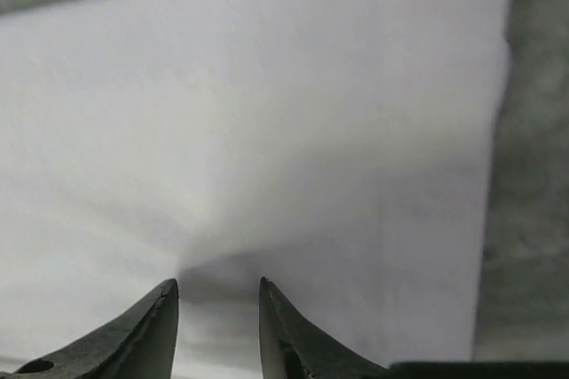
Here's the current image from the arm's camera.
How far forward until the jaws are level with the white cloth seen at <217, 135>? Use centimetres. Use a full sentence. Along the gripper's pointing direction, the white cloth seen at <217, 135> lies ahead of the fingertips by 3.2 cm.
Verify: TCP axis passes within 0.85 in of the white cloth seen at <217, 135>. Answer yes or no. no
